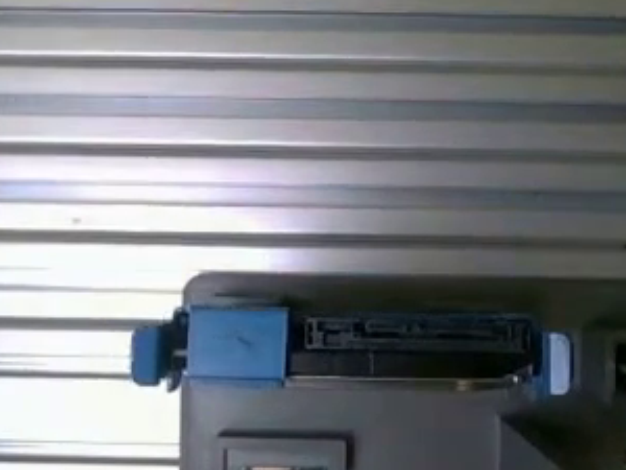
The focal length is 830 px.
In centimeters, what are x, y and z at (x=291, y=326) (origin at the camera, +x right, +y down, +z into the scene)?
(-0.6, 2.5, 22.0)

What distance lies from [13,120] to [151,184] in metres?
0.070

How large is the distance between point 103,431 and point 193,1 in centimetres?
20.0

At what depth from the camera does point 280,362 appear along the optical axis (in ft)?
0.706

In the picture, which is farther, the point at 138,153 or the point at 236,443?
the point at 138,153

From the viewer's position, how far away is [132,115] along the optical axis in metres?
0.384

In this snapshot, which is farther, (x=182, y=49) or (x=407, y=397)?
(x=182, y=49)

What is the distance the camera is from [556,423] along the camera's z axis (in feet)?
1.177

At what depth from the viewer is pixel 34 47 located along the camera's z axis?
0.388 m

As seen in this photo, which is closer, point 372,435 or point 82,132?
point 372,435

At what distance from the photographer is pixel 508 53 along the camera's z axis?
0.377 m

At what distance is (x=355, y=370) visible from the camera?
0.715 feet

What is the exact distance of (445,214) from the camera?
37.4 centimetres

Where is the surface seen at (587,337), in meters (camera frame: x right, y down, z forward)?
(0.119, 0.044, 0.348)

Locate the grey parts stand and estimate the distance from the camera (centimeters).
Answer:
(432,448), 36.0 centimeters

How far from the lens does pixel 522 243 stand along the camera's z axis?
37.2 cm

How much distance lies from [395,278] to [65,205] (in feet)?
0.505

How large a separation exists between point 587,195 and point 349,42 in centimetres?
12.8
